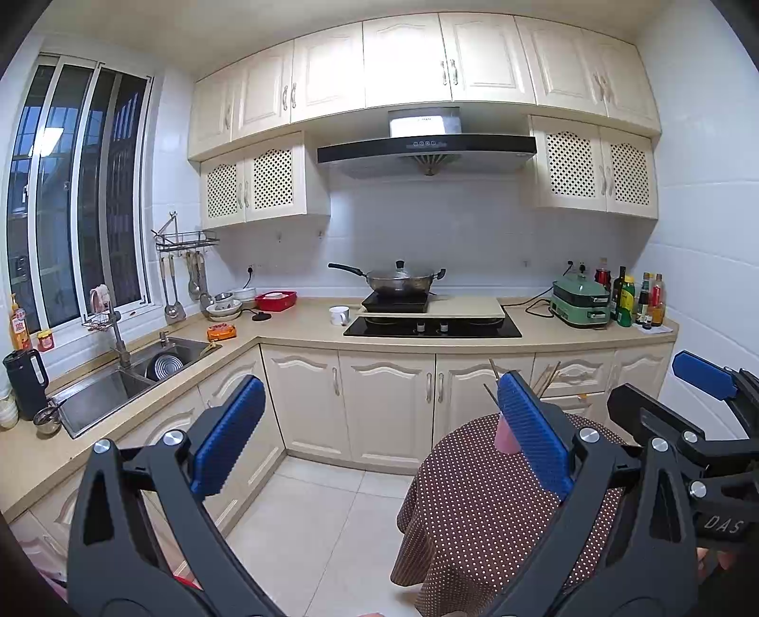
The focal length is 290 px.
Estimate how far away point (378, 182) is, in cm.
154.1
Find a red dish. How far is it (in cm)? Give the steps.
Location: (276, 300)
Edge pixels: (255, 302), (296, 300)
Size in the image = √((296 - 255)² + (302 - 300)²) = 41 px
Physical size ≈ 24.9 cm
Distance = focal length · physical size / size in the image = 290 · 24.9 / 41 = 176.1 cm
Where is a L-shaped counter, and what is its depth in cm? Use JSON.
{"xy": [294, 328], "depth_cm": 133.3}
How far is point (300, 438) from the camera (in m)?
1.36
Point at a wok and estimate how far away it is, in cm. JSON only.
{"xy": [401, 280], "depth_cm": 125.0}
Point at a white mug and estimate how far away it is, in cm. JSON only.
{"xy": [339, 315], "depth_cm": 132.4}
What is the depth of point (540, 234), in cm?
140.1
